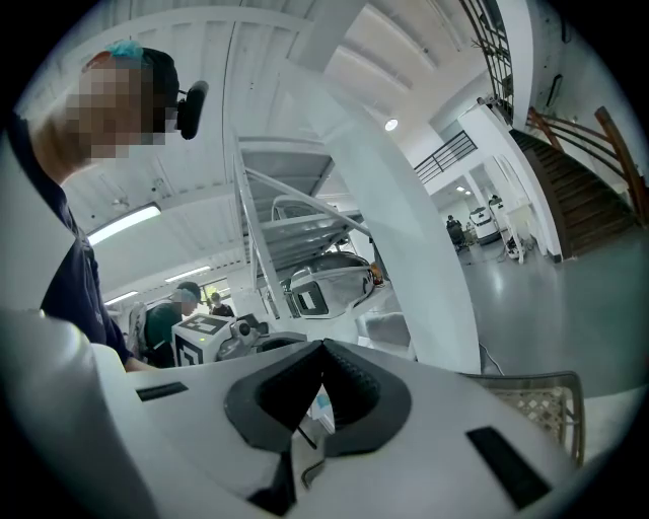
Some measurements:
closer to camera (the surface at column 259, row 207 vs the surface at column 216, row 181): surface at column 259, row 207
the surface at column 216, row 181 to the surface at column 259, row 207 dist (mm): 1246
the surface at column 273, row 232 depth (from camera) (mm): 600
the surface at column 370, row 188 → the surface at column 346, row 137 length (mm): 261
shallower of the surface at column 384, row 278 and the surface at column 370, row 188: surface at column 370, row 188
